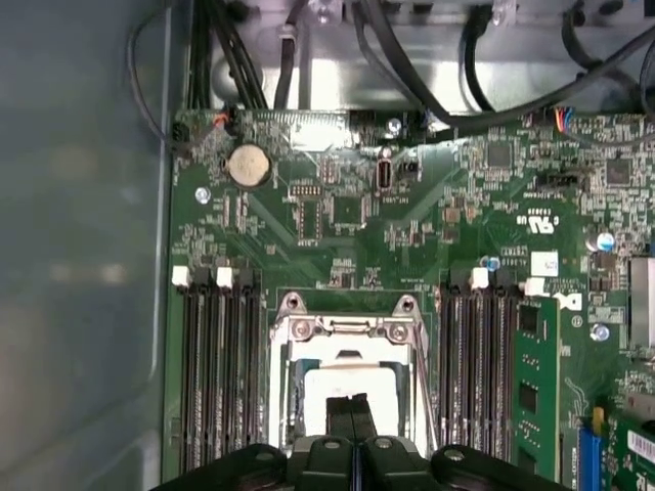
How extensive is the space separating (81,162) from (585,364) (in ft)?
0.762

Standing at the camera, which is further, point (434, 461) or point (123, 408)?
point (123, 408)

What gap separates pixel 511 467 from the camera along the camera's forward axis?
0.312ft

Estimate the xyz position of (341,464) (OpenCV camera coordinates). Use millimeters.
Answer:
(4, 52, 98)

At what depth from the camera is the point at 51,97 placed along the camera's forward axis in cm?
12.1

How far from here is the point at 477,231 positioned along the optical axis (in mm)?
198

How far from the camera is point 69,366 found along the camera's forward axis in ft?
0.433

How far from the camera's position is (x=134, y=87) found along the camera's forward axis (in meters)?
0.163

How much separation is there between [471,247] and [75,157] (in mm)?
169

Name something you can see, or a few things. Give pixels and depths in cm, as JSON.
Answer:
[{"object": "cpu cover", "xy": [348, 329], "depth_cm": 19.3}]

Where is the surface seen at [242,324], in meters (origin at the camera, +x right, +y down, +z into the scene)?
(-0.040, 0.036, 0.197)

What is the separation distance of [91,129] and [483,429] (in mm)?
208

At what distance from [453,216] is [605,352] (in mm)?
98

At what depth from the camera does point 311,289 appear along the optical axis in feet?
0.654

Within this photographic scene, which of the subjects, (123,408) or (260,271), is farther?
(260,271)

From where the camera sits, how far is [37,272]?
11.7 cm

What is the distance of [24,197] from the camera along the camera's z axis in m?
0.111

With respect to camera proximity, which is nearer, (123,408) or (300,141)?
(123,408)
